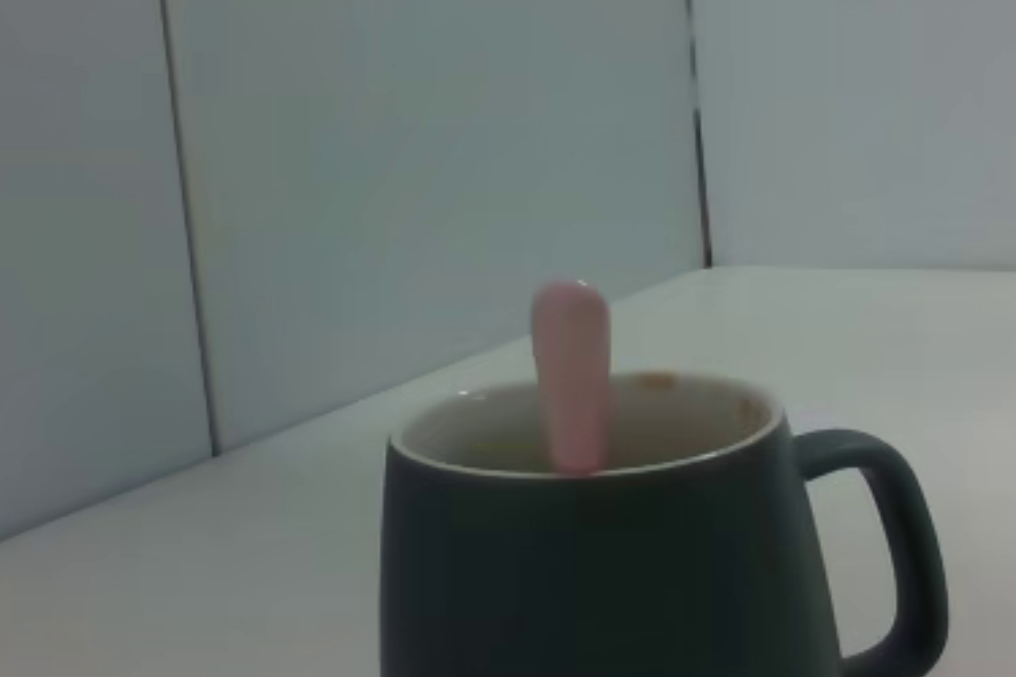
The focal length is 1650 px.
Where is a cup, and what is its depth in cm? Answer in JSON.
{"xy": [620, 643], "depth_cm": 29.6}
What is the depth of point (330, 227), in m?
0.706
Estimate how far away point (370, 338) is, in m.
0.729
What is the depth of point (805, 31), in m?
0.870
